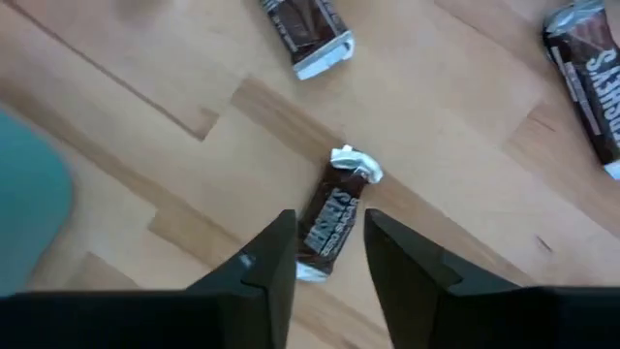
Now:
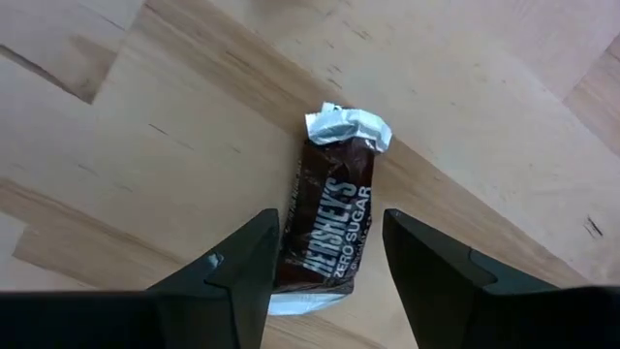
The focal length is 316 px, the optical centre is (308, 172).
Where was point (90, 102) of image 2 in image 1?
[202, 140]
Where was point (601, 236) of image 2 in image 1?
[552, 253]
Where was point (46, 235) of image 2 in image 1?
[166, 217]
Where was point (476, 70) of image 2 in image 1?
[435, 127]
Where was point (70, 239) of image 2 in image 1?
[178, 221]
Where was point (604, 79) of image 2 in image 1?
[532, 135]
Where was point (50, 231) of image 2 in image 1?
[169, 215]
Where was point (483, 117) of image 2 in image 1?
[444, 158]
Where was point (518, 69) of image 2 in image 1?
[466, 127]
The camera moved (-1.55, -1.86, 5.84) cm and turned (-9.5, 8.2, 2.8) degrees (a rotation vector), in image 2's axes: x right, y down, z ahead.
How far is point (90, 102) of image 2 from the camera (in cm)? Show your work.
Match in image 1: (202, 140)
Lens distortion: small
With the camera's turn undone = (202, 140) rotated by (9.5, -8.2, -2.8) degrees = (141, 89)
Shift in x = 141 - 90 = 51 px
Pixels from centre = 141 - 308 = -167 px
Depth = (focal length · move right - pixels from centre · move ahead) / shift = (316 · (-1.55) - (-167) · 5.84) / 51 = (-489.8 - (-975.28)) / 51 = 485.48 / 51 = 9.5 cm
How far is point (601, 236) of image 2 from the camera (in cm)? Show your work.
Match in image 1: (552, 253)
Lens distortion: small
With the camera's turn undone = (552, 253) rotated by (9.5, -8.2, -2.8) degrees = (484, 185)
Shift in x = 484 - 601 = -117 px
Pixels from centre = 484 - 308 = 176 px
Depth = (focal length · move right - pixels from centre · move ahead) / shift = (316 · (-1.55) - 176 · 5.84) / (-117) = (-489.8 - 1027.84) / (-117) = -1517.64 / (-117) = 13.0 cm
